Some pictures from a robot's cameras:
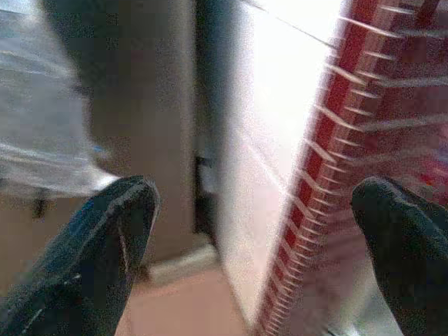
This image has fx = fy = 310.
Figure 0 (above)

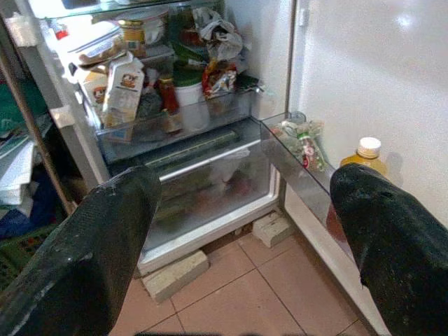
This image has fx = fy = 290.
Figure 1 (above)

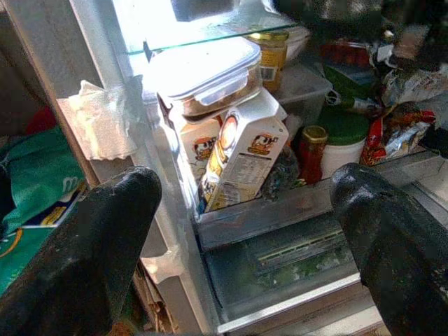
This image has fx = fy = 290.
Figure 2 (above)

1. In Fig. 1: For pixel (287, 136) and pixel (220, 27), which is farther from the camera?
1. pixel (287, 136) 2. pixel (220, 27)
2
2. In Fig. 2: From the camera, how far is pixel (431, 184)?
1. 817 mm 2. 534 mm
2
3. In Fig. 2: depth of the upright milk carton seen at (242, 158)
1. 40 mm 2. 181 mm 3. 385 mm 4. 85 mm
3
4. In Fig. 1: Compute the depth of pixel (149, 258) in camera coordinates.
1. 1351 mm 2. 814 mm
2
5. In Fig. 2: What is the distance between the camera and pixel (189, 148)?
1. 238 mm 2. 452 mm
2
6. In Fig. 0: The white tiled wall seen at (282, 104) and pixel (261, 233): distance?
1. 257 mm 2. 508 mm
1
